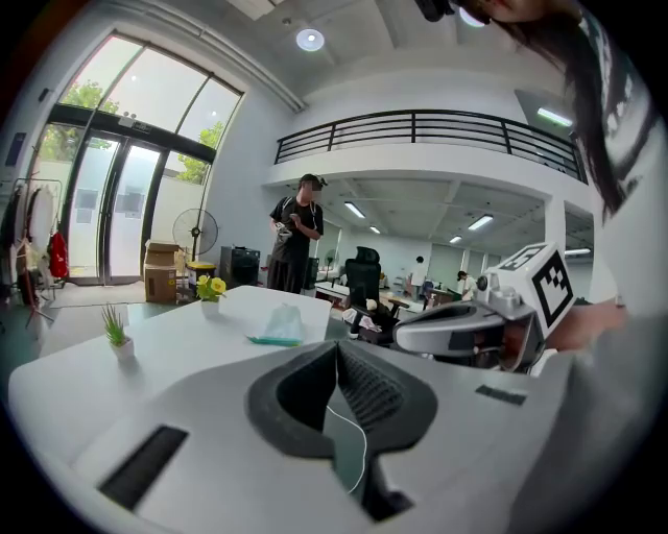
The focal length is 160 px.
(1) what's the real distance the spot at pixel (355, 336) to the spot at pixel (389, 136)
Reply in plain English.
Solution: Around 3.01m.
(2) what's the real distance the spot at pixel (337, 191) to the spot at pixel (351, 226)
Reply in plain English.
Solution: Around 1.79m.
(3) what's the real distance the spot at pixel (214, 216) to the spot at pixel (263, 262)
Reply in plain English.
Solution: Around 1.55m.
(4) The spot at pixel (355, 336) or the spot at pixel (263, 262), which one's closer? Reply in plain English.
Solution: the spot at pixel (355, 336)
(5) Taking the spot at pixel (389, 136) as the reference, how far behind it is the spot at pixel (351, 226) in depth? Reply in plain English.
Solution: It's 3.27m farther away.
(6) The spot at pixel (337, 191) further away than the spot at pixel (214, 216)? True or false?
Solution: True.
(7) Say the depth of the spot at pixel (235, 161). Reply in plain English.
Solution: Maybe 2.59m.
